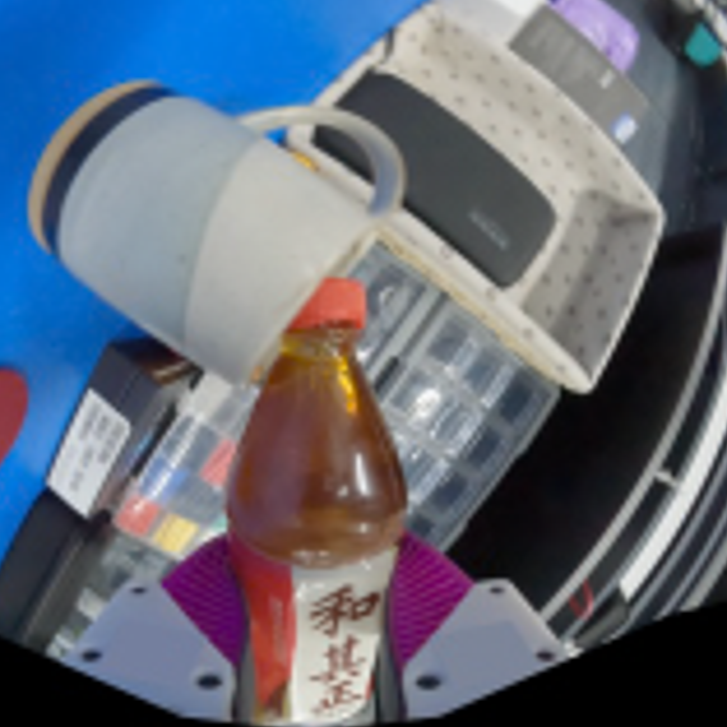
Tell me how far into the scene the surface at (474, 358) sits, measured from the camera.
~48.3 cm
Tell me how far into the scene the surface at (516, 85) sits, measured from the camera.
~39.0 cm
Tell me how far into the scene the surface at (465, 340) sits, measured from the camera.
~47.8 cm
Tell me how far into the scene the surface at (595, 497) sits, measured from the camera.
~40.8 cm
